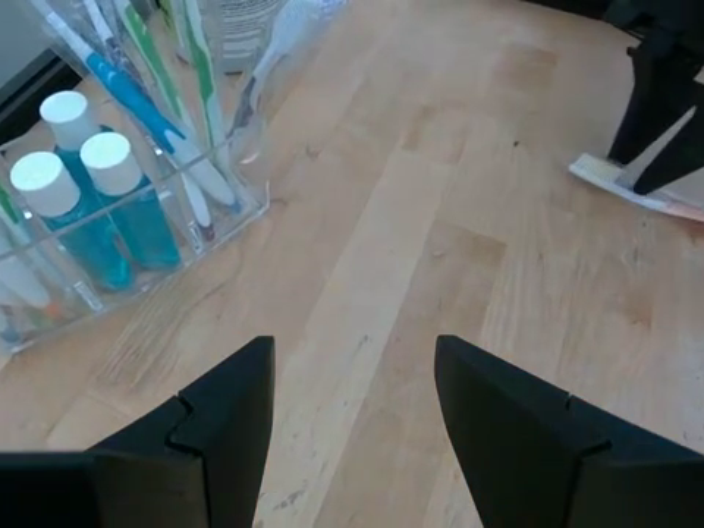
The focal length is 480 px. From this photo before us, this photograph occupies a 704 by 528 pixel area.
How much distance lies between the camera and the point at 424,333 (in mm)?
277

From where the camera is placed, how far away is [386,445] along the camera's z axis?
0.797ft

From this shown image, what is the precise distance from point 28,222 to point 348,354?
175 millimetres

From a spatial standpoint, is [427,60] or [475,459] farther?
[427,60]

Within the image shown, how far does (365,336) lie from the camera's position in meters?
0.273

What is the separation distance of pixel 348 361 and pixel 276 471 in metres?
0.068

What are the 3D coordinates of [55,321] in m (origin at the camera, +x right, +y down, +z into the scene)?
(-0.167, 0.033, 0.252)

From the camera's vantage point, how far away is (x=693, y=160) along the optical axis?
0.301 meters

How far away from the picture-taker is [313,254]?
29.8 cm

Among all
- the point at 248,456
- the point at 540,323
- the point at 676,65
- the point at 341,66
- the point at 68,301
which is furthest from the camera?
the point at 341,66

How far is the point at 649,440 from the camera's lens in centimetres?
6.4

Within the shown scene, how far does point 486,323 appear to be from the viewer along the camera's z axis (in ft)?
0.933

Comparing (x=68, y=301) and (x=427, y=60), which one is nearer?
(x=68, y=301)

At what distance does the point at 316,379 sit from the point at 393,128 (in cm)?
20.0

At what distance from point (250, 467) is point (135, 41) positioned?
0.739 feet

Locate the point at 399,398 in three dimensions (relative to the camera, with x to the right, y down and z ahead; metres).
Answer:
(0.025, 0.072, 0.256)

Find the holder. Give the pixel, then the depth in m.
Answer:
[87, 191], 0.216 m

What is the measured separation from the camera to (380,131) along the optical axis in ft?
1.174
